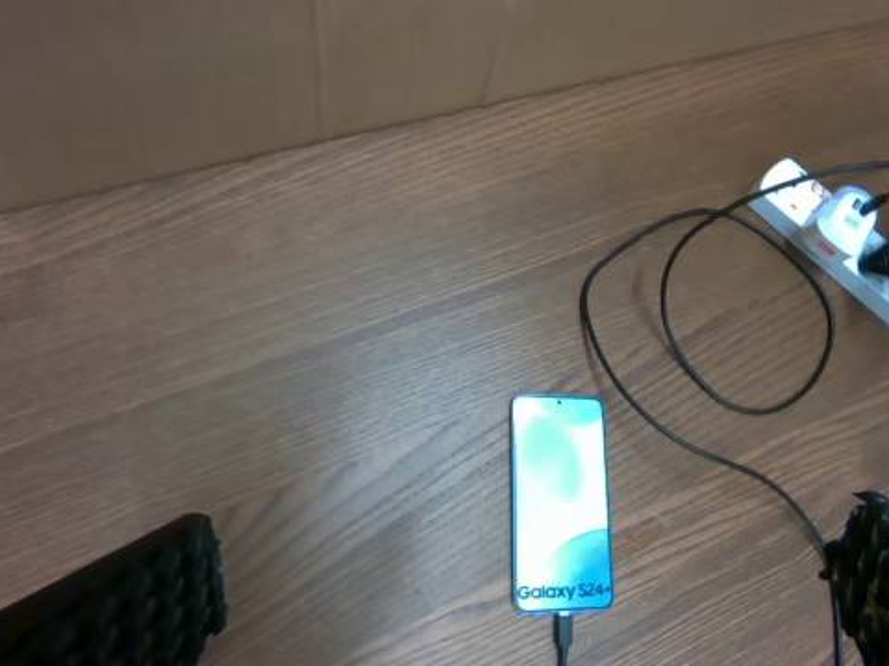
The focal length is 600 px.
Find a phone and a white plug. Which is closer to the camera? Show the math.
Phone: pixel (562, 561), depth ≈ 44.4 cm
White plug: pixel (793, 209), depth ≈ 56.7 cm
Comparison: 44.4 < 56.7
Answer: phone
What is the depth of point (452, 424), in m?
0.461
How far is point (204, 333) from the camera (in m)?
0.435
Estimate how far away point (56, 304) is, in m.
0.417
